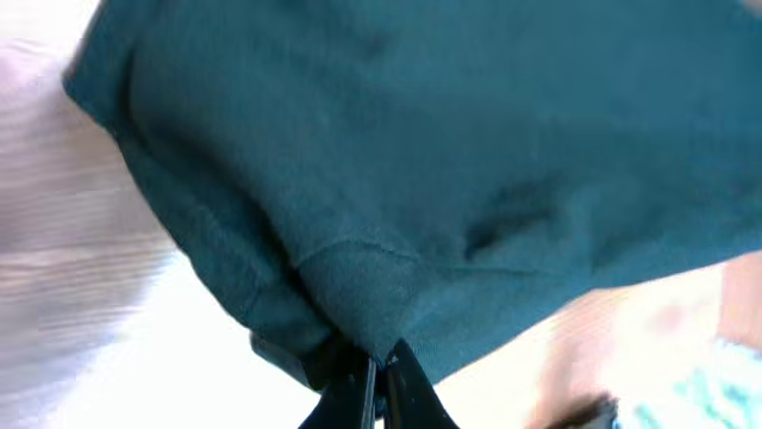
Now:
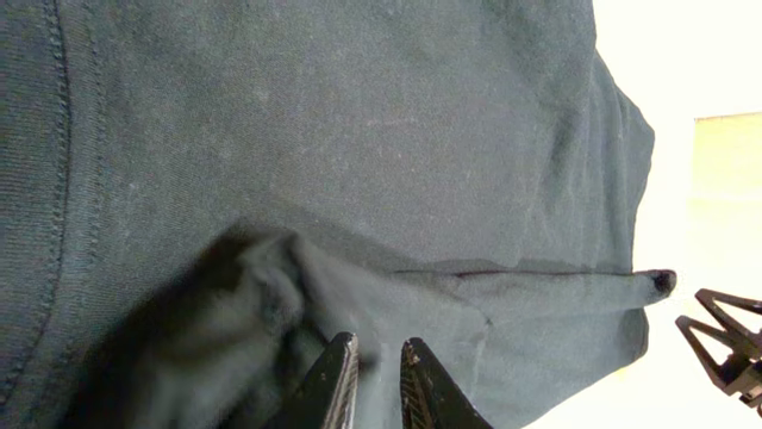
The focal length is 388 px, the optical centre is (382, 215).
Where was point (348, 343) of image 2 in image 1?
on the gripper
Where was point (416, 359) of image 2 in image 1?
on the gripper
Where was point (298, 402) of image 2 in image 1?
on the gripper
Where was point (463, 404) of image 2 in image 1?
on the gripper
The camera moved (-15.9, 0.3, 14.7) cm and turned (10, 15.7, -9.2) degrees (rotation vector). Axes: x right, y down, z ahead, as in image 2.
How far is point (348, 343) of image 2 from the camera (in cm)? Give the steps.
Match in image 1: it moves with the camera, so can't triangulate
Depth ≈ 8.6 cm
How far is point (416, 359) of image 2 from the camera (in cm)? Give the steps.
Match in image 1: it moves with the camera, so can't triangulate
Depth ≈ 7.8 cm
